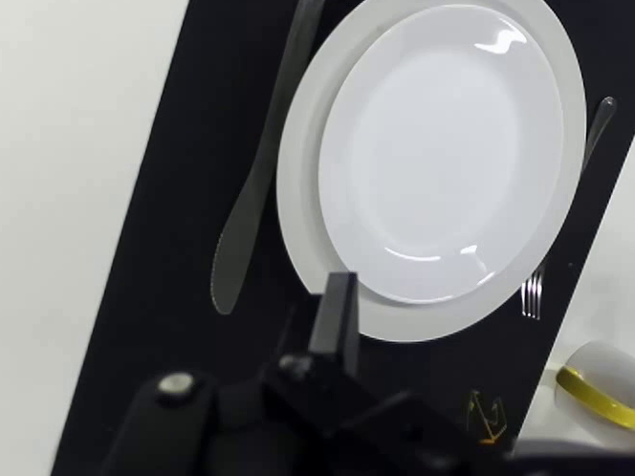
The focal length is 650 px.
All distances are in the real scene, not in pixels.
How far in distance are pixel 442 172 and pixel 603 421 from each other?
274 millimetres

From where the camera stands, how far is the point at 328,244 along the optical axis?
0.38 m

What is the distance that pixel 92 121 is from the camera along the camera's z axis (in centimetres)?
33.2

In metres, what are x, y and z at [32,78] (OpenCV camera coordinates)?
(-0.128, -0.073, 0.316)

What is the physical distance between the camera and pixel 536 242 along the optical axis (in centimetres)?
46.3

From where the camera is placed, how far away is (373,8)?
348mm

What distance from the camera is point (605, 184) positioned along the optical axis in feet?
1.69

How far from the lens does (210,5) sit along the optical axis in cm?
33.7

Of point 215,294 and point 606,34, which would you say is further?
point 606,34

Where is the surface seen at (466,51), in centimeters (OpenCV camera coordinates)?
(9.2, -11.6, 39.4)

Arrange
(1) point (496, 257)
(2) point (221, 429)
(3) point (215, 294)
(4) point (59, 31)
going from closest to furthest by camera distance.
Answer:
(2) point (221, 429) < (4) point (59, 31) < (3) point (215, 294) < (1) point (496, 257)

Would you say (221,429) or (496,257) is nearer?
(221,429)

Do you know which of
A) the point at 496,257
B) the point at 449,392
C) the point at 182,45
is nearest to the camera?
the point at 182,45

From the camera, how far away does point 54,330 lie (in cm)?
35.7

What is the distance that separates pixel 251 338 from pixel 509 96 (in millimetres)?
228

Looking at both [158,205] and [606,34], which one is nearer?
[158,205]

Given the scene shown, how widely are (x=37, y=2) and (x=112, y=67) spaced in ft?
0.13

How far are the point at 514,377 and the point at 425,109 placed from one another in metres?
0.26

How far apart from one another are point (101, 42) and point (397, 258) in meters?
0.21

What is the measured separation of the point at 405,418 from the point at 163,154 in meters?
0.28

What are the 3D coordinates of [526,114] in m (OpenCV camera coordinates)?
(0.143, -0.085, 0.429)

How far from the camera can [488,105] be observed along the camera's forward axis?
0.42 meters

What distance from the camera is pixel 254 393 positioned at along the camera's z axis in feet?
0.39
